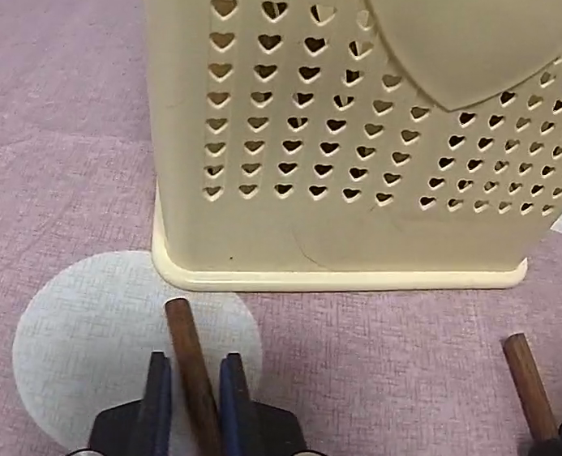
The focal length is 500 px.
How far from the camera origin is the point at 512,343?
146 millimetres

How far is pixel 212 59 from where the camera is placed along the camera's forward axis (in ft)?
0.300

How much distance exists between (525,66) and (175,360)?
115 mm

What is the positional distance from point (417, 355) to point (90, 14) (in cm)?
25.3

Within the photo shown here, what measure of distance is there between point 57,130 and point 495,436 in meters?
0.194

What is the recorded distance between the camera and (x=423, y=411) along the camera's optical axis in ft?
0.433

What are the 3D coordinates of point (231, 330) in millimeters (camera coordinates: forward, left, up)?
(140, 14, -29)

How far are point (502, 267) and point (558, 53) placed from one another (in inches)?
3.41

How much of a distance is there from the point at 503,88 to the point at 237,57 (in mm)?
59

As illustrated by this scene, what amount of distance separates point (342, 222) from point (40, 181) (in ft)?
0.361

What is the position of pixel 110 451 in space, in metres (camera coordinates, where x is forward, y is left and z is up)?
(0.083, 0.031, -0.042)

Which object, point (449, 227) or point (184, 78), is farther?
point (449, 227)

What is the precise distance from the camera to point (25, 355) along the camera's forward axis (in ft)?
0.404

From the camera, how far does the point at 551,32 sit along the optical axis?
0.090m

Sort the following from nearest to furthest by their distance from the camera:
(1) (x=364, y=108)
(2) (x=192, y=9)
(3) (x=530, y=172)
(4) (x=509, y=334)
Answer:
(2) (x=192, y=9)
(1) (x=364, y=108)
(3) (x=530, y=172)
(4) (x=509, y=334)

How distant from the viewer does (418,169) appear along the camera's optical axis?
121 millimetres

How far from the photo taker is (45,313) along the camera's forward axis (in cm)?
13.3

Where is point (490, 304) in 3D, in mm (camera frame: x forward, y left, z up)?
(161, -73, -25)

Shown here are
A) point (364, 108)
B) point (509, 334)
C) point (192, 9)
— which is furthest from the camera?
point (509, 334)

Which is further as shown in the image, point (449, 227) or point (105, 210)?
point (105, 210)

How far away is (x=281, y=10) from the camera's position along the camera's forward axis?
85 mm

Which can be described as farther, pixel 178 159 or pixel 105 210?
pixel 105 210

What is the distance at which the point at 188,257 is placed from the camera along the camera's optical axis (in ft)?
0.466
